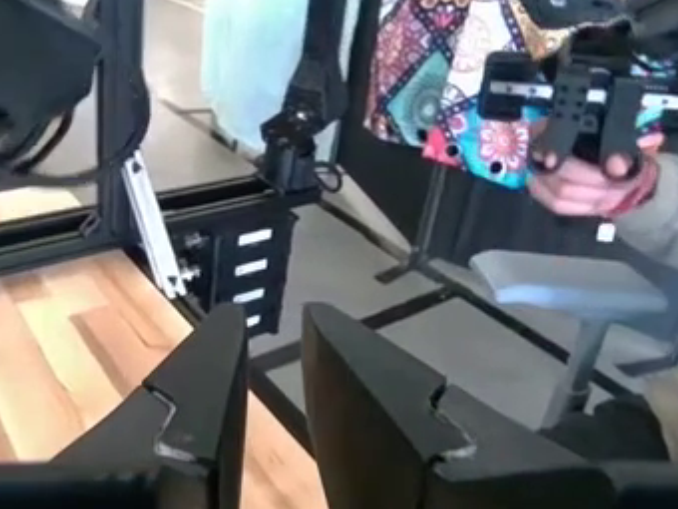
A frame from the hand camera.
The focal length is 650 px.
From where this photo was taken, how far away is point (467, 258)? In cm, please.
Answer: Approx. 240 cm.
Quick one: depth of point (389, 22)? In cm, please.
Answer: Approx. 238 cm.
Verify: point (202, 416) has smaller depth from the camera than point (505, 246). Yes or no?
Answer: Yes.
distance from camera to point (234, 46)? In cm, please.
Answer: Approx. 290 cm.
